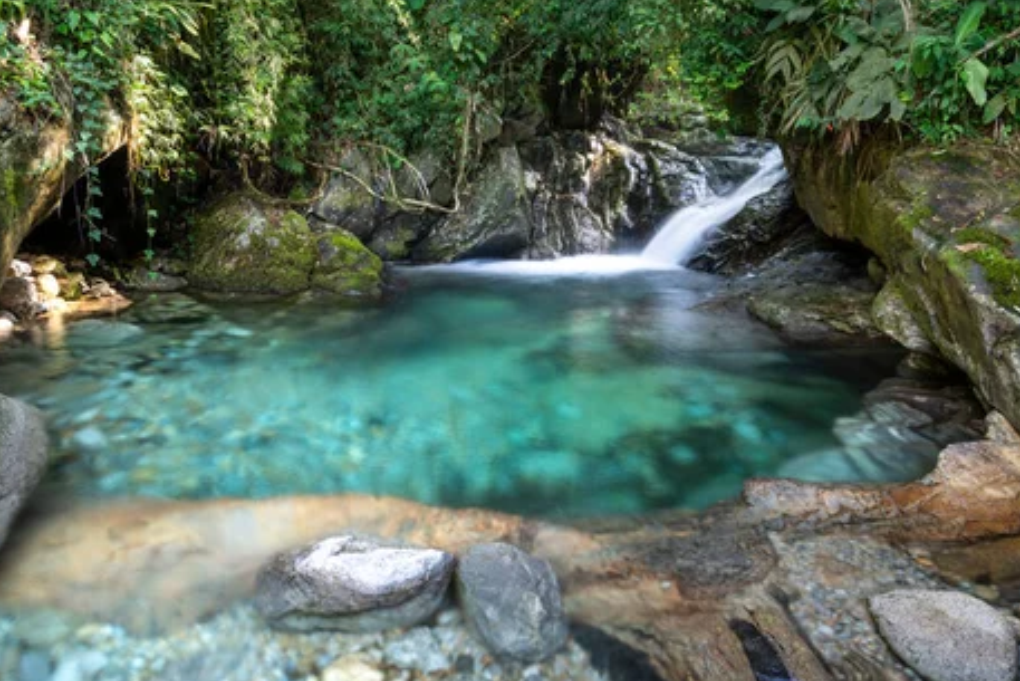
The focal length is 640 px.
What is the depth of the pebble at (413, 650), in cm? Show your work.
Edges: (383, 655), (447, 655)
Real span ≈ 23.0 cm
Span in pixels = 447 - 383 = 64 px
Distance = focal length × real span / span in pixels = 640 × 23.0 / 64 = 230.0 cm
